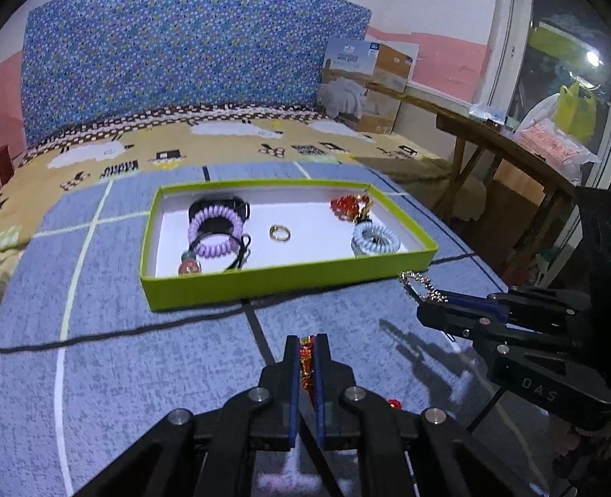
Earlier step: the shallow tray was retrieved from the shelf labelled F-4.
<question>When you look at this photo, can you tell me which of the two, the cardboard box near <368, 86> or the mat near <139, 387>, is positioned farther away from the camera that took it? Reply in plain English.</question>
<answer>Measured from the camera, the farther of the cardboard box near <368, 86> and the mat near <139, 387> is the cardboard box.</answer>
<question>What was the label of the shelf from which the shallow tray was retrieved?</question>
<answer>The shelf was labelled F-4.</answer>
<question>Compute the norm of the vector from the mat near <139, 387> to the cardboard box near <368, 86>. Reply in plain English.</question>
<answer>Taking depth into account, the mat near <139, 387> and the cardboard box near <368, 86> are 742 millimeters apart.</answer>
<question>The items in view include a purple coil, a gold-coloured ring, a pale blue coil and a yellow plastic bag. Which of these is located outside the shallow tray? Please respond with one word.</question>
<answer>Bag</answer>
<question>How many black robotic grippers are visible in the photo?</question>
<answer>Two black robotic grippers are visible.</answer>
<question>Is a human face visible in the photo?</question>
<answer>No, none is visible.</answer>
